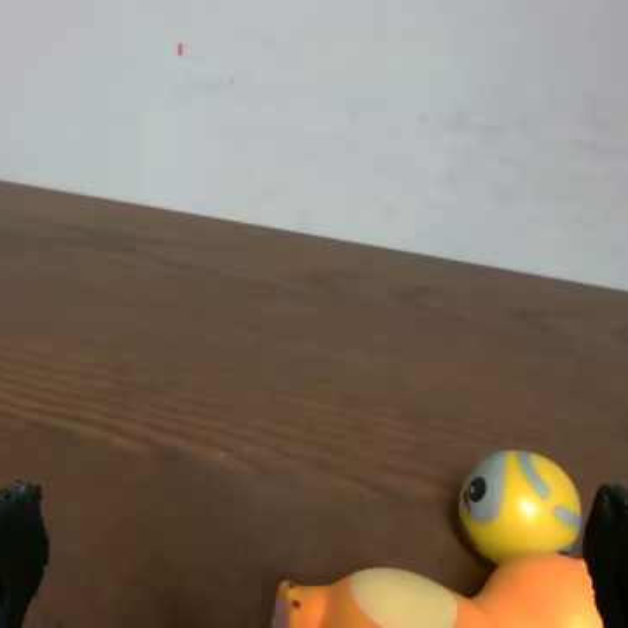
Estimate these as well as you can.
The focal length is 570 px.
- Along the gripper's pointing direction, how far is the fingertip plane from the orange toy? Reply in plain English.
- In the gripper's forward direction, the gap from the tips to the orange toy measures 7.5 centimeters.
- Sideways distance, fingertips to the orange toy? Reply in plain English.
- The left/right displacement of the orange toy relative to the tool tip is 8.8 centimeters right.
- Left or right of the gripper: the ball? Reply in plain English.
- Compared with the jaws, the ball is off to the right.
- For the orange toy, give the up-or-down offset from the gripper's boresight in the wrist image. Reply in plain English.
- In the wrist camera image, the vertical offset of the orange toy from the gripper's pointing line is 11.6 centimeters down.
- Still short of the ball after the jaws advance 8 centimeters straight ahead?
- Yes.
